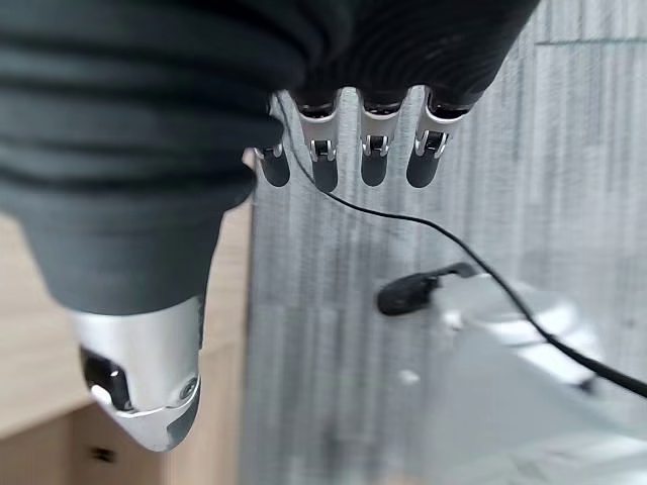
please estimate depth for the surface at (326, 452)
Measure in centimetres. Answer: 62.2 centimetres
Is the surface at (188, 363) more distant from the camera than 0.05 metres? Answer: yes
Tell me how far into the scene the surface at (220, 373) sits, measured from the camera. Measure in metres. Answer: 0.609 metres
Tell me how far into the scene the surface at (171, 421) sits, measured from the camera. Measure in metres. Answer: 0.081 metres
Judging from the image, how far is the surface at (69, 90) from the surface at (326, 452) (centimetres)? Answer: 70.9 centimetres
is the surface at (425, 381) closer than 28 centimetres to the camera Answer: no
